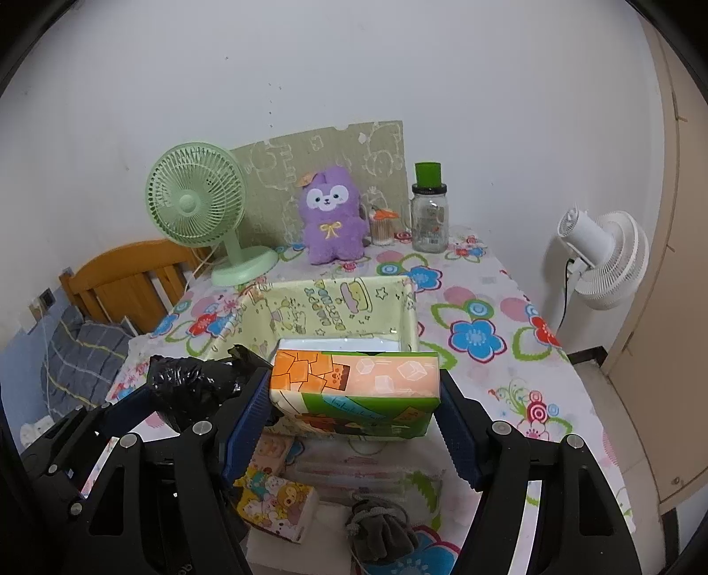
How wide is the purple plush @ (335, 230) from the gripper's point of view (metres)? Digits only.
0.121
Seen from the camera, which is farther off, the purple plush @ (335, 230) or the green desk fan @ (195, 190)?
purple plush
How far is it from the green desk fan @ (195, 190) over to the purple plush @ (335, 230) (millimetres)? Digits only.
287
